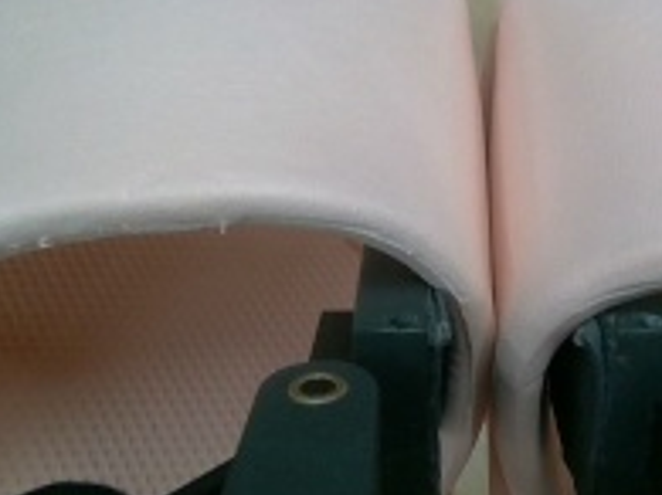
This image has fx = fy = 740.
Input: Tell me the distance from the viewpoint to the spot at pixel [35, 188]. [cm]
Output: About 8.4 cm.
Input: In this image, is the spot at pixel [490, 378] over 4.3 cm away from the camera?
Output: Yes.
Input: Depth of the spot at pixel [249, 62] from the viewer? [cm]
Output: About 9.5 cm.
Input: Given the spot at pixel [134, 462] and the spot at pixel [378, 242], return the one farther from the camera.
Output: The spot at pixel [134, 462].
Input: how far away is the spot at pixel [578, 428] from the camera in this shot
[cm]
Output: About 7.9 cm.
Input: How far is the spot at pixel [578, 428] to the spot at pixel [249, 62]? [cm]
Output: About 5.9 cm.
